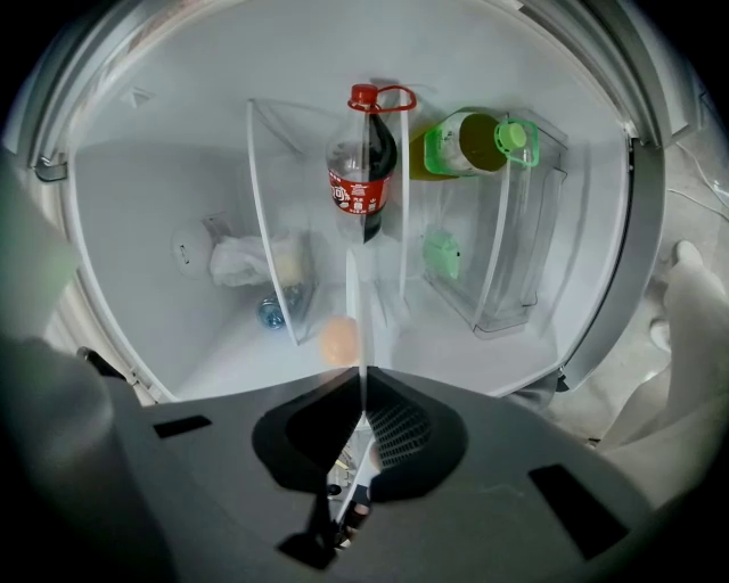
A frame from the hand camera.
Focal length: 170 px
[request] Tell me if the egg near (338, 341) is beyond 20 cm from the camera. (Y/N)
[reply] N
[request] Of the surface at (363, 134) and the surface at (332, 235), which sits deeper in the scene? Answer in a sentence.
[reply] Of the two, the surface at (363, 134) and the surface at (332, 235), the farther is the surface at (332, 235).
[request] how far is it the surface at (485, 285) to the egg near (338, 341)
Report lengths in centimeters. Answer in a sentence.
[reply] Measured in 3D, the distance from the surface at (485, 285) to the egg near (338, 341) is 29.8 cm.
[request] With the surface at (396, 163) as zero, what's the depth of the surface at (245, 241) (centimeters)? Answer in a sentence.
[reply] From the viewpoint, the surface at (245, 241) is farther than the surface at (396, 163) by approximately 9.6 cm.
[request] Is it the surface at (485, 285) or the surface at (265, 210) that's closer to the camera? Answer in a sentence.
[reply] Between the surface at (485, 285) and the surface at (265, 210), the one that comes first in depth is the surface at (485, 285).
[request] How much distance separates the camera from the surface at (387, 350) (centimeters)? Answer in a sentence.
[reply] The distance from the camera to the surface at (387, 350) is 30.2 cm.
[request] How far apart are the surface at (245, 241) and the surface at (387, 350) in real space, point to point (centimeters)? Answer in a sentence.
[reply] The real-world distance between the surface at (245, 241) and the surface at (387, 350) is approximately 35.9 cm.
